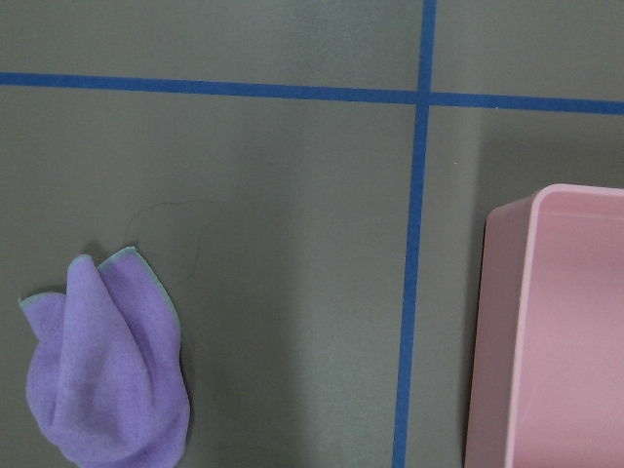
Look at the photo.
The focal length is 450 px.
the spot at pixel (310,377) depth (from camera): 358 mm.
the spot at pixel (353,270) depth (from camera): 354 mm.
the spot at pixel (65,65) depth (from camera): 362 mm.
